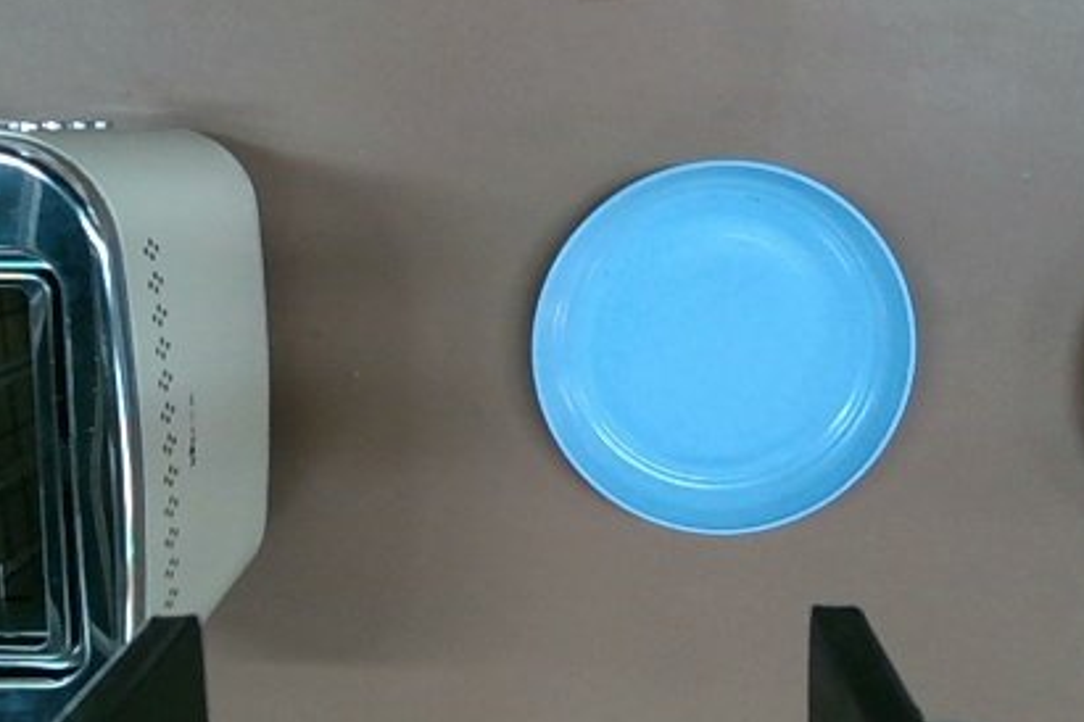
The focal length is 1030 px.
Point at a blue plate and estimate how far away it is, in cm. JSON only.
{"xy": [723, 317], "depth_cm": 54.1}
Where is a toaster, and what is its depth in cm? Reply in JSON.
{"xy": [56, 275], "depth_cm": 36.3}
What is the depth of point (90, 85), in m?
0.53
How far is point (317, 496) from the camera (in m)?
0.56
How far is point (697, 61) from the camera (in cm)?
53.0
